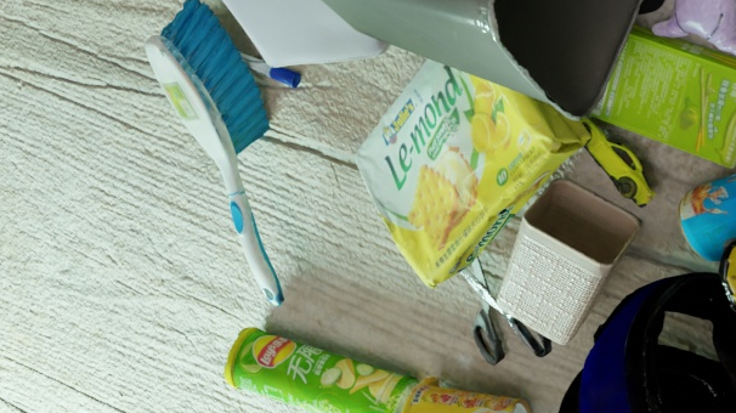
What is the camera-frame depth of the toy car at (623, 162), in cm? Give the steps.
Opposite edges: (585, 119), (649, 202)
Actual span across the view ≈ 9.1 cm
Span in pixels = sqrt((649 - 585)^2 + (202 - 119)^2) = 105 px
Focal length ≈ 1110 px
Distance from the camera = focal length * actual span / span in pixels = 1110 * 9.1 / 105 = 96.2 cm
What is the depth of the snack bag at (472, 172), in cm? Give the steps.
Opposite edges: (580, 121), (424, 284)
Actual span across the view ≈ 20.0 cm
Span in pixels = sqrt((580 - 424)^2 + (284 - 121)^2) = 226 px
Distance from the camera = focal length * actual span / span in pixels = 1110 * 20.0 / 226 = 98.2 cm
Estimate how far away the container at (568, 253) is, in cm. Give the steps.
Opposite edges: (600, 198), (523, 325)
Actual span across the view ≈ 13.5 cm
Span in pixels = sqrt((600 - 523)^2 + (325 - 198)^2) = 149 px
Distance from the camera = focal length * actual span / span in pixels = 1110 * 13.5 / 149 = 100.6 cm
